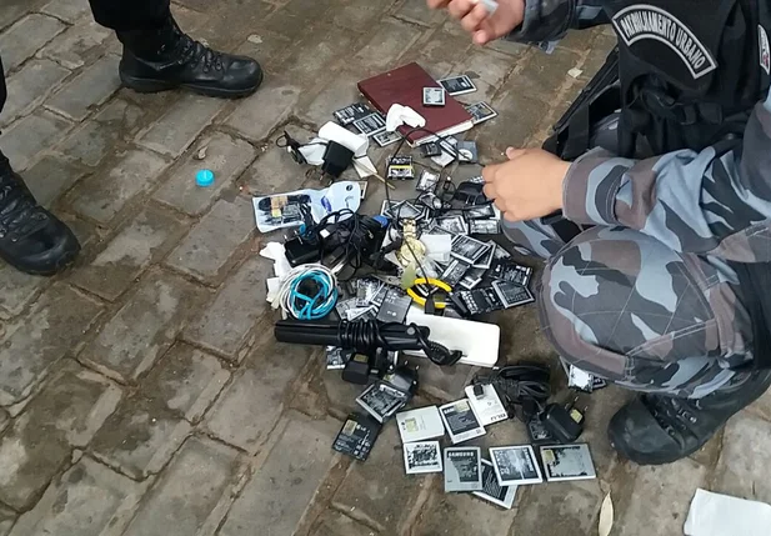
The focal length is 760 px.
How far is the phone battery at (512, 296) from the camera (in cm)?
182.4
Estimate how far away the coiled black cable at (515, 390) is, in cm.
164.1
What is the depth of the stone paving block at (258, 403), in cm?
167.0
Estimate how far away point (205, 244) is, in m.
1.949
